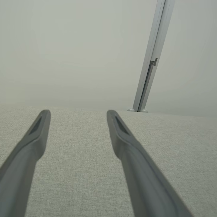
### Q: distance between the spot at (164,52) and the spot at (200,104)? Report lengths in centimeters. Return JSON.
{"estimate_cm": 34.4}

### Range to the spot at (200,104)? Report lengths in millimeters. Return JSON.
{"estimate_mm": 842}

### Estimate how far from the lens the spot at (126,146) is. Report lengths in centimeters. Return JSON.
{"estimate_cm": 7.6}

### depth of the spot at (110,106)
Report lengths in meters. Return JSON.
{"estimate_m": 0.798}

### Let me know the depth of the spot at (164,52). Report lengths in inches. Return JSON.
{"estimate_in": 27.7}

